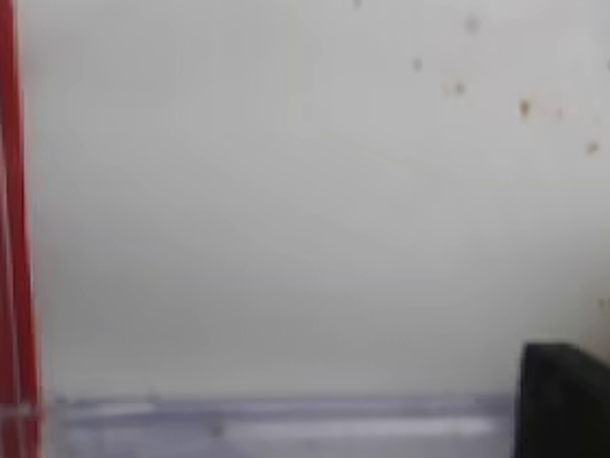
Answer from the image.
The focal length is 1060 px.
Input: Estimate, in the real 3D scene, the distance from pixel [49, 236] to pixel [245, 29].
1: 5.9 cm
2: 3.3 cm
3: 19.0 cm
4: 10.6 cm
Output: 1
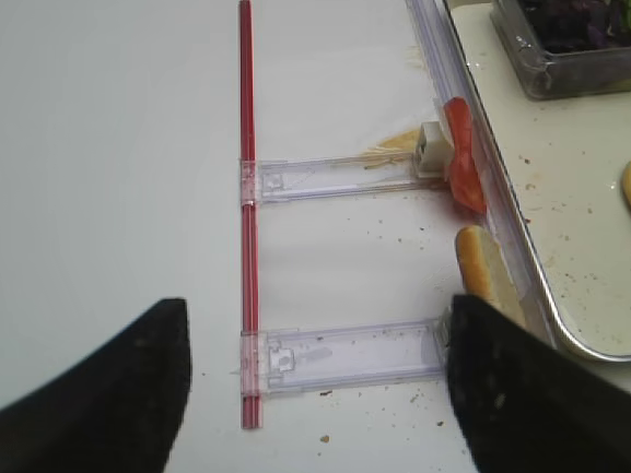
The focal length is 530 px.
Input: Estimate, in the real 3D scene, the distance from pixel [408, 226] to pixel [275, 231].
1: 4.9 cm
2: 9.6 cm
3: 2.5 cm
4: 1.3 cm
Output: 2
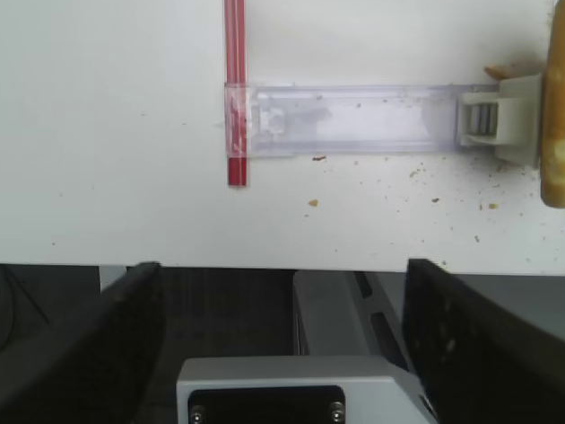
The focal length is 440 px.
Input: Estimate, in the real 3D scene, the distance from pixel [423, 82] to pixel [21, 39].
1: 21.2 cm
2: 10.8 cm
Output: 1
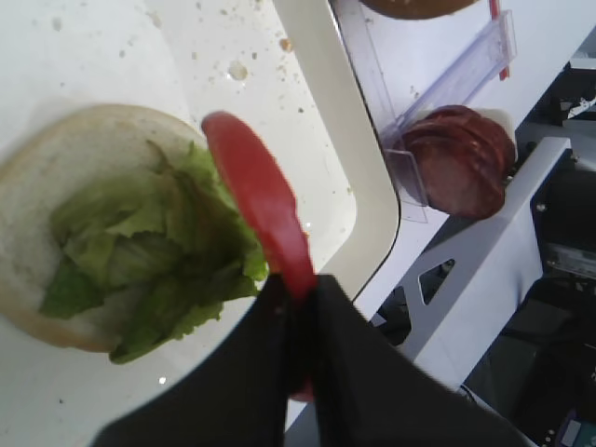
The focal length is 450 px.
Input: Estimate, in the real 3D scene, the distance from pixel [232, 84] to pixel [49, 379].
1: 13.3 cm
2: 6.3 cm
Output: 1
